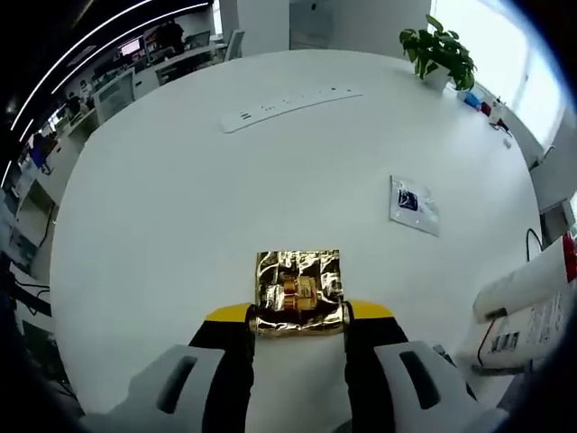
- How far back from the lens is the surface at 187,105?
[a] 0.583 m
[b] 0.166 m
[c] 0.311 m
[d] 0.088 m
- c
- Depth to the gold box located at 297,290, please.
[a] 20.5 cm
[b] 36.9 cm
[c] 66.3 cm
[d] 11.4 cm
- d
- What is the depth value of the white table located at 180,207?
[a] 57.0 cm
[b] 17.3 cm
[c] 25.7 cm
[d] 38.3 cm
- b
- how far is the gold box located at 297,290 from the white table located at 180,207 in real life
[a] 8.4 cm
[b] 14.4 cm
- b
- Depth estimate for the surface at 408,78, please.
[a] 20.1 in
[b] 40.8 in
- a
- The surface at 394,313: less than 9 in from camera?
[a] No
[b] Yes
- b
